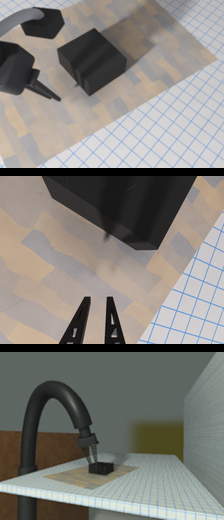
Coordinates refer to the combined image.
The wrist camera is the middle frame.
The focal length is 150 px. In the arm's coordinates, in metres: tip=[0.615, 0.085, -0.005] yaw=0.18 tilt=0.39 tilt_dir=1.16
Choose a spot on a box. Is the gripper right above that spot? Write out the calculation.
Box: at (124, 204)
Going straight down, the gripper lands at: (94, 289)
Offset right in the image: about 0.016 m
Offset up in the image: about 0.072 m
Image right, in the arm's axes = (cos(yaw), sin(yaw)) = (cos(0.18), sin(0.18)) = (0.984, 0.179)
Image up, in the arm's axes = (-sin(yaw), cos(yaw)) = (-0.179, 0.984)
Move = offset right * image right + offset up * image up = 0.016 * (0.984, 0.179) + 0.072 * (-0.179, 0.984) = (0.003, 0.074) m
Target = tip + move = (0.615, 0.085) + (0.003, 0.074) = (0.618, 0.159) m
Length of the move = sqrt(0.003^2 + 0.074^2) = 0.074 m
Lined up (within 0.02 m)? 0.074 >= 0.02, so no
